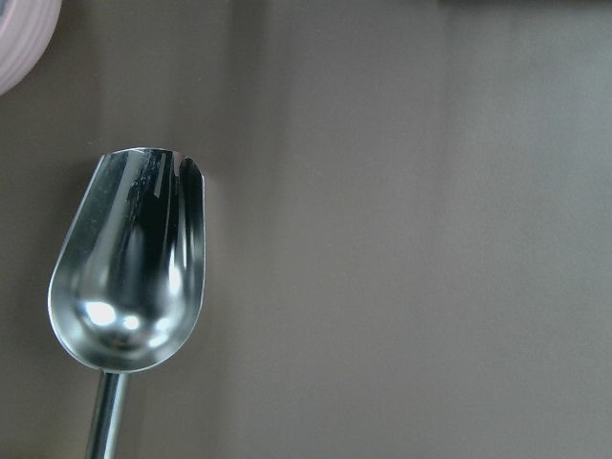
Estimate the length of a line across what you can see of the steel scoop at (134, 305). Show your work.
Real size ≈ 9.7 cm
Edges: (52, 276), (193, 327)
Apparent size = sqrt((193 - 52)^2 + (327 - 276)^2) = 150 px
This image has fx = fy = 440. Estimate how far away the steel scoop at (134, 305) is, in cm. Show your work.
Distance from the camera = focal length * real size / apparent size = 440 * 9.7 / 150 = 28.5 cm
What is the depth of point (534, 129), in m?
0.32
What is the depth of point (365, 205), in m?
0.32
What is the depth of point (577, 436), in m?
0.34
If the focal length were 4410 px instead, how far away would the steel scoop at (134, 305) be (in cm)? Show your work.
Distance from the camera = focal length * real size / apparent size = 4410 * 9.7 / 150 = 285.2 cm
